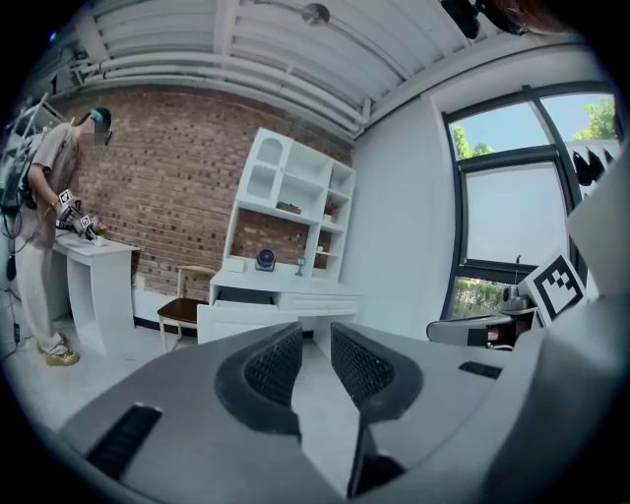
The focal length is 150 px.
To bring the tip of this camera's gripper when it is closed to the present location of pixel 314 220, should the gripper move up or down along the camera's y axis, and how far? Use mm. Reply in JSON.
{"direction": "up", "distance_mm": 309}

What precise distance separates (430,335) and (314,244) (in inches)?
46.57

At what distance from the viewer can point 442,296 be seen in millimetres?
824

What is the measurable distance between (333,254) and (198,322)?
1132mm

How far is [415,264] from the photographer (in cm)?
92.7

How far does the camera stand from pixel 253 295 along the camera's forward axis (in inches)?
39.46

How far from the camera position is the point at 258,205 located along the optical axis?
105.4 cm

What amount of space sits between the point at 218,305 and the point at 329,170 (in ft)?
4.51

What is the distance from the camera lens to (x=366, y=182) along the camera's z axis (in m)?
1.51

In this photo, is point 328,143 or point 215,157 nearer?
point 215,157

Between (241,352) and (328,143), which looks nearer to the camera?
(241,352)

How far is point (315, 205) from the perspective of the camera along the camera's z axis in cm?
141.3

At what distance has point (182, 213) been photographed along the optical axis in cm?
101.4

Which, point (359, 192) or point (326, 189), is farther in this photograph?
point (359, 192)

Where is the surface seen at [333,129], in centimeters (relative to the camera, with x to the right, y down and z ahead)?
(21.1, -155.4, 160.9)

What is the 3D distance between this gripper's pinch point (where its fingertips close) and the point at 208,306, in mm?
530

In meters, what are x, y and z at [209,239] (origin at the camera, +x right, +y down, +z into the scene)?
(-0.953, -0.086, 1.147)

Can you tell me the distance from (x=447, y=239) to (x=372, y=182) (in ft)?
3.09

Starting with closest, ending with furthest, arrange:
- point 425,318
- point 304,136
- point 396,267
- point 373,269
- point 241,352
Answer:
1. point 241,352
2. point 425,318
3. point 396,267
4. point 373,269
5. point 304,136

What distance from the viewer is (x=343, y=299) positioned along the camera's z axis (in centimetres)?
99.7

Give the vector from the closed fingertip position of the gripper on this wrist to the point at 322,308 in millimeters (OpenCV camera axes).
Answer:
(28, 334, 819)

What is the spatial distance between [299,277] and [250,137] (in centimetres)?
147.6

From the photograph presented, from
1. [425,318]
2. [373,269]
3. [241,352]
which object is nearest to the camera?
[241,352]

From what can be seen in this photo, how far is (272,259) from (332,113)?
1.64m

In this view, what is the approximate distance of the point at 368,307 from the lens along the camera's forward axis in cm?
118.0

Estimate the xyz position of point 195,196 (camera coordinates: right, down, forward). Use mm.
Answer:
(-1069, -468, 1054)

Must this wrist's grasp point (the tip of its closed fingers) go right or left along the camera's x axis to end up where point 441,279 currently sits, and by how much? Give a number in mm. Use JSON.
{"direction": "right", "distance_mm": 804}
